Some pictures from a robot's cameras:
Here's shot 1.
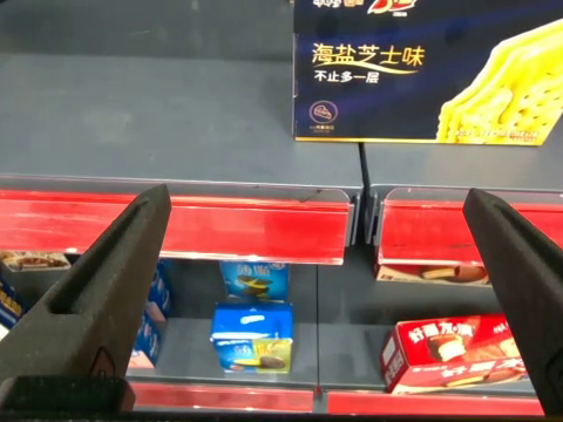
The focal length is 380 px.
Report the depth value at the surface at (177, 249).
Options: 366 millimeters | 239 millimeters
239 millimeters
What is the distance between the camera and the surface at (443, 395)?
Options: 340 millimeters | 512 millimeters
512 millimeters
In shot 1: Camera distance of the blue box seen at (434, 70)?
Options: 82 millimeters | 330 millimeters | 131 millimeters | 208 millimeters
208 millimeters
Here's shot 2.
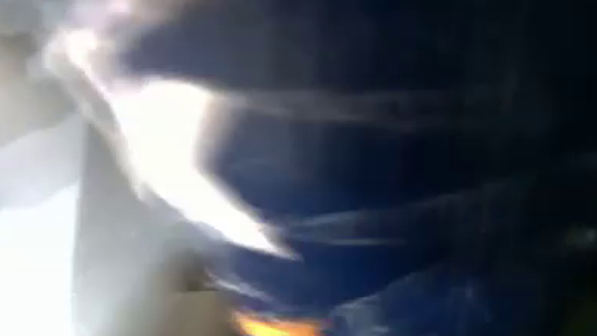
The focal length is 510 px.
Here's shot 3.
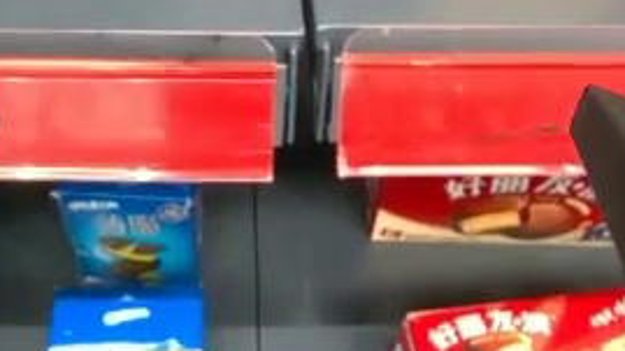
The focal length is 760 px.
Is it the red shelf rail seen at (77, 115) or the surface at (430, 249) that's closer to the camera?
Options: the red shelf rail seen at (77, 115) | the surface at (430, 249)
the red shelf rail seen at (77, 115)
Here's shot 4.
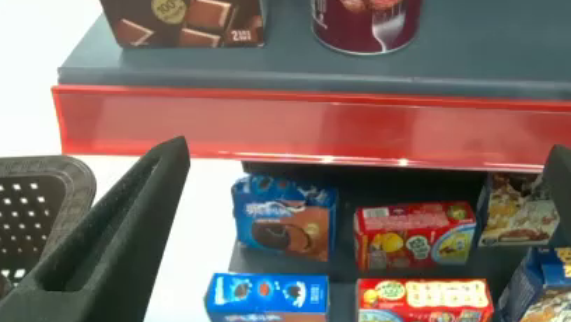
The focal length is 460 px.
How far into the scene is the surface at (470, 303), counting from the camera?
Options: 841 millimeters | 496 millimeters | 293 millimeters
496 millimeters
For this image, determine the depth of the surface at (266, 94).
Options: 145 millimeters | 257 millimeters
257 millimeters
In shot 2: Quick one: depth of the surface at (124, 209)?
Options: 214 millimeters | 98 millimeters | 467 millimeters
214 millimeters
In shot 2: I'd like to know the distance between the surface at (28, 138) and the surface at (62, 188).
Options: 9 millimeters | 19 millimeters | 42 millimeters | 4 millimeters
42 millimeters
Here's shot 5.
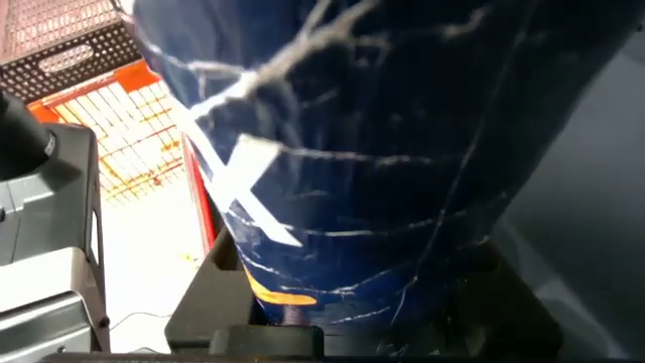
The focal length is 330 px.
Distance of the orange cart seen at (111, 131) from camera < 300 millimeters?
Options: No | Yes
No
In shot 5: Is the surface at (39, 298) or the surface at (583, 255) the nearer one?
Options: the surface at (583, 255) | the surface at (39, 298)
the surface at (583, 255)
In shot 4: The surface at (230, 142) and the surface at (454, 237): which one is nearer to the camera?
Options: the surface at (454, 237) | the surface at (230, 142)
the surface at (230, 142)
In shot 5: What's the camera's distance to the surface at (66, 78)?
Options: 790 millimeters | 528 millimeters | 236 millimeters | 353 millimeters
528 millimeters
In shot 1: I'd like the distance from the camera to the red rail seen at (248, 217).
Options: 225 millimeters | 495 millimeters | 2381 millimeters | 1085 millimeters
225 millimeters
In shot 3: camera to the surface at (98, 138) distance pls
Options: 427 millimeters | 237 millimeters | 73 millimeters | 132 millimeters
237 millimeters
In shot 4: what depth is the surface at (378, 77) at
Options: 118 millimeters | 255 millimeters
255 millimeters
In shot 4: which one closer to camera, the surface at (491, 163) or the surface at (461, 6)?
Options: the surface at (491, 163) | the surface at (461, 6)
the surface at (491, 163)
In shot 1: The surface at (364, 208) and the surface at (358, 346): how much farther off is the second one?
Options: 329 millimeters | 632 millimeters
329 millimeters
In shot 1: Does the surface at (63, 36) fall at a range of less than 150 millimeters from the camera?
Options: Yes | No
No
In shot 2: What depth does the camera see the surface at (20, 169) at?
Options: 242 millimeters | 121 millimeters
242 millimeters
